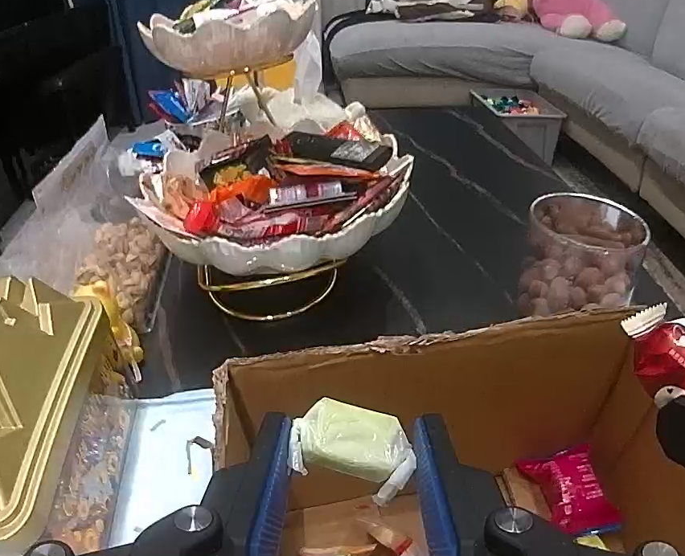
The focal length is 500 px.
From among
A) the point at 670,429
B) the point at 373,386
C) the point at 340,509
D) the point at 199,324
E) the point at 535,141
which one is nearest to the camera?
the point at 670,429

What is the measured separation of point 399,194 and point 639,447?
0.956ft

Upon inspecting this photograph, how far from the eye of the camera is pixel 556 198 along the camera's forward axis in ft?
1.243

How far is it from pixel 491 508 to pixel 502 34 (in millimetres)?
2032

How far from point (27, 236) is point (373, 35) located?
4.902 ft

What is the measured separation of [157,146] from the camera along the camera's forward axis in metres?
0.665

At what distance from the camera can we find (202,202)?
0.439m

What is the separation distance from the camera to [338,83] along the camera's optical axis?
183.7 centimetres

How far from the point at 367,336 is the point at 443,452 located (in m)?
0.357

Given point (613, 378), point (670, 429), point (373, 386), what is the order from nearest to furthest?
point (670, 429) → point (373, 386) → point (613, 378)

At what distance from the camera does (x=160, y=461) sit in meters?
0.348

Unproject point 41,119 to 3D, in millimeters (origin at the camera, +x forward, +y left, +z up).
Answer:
(1594, 1167, 629)

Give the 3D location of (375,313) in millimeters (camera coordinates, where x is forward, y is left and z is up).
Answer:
(484, -33, -35)

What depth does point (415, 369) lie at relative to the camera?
0.784 ft

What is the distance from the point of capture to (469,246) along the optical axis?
572mm

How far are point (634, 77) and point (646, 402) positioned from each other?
1.484 m

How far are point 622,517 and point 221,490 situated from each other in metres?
0.294

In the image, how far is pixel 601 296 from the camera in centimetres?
33.4

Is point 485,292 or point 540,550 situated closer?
point 540,550

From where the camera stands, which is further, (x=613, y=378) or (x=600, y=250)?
(x=600, y=250)

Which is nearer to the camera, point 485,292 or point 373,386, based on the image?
point 373,386

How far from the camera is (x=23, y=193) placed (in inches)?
69.21

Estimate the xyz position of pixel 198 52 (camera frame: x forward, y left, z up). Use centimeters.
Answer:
(43.3, 14.0, 22.1)
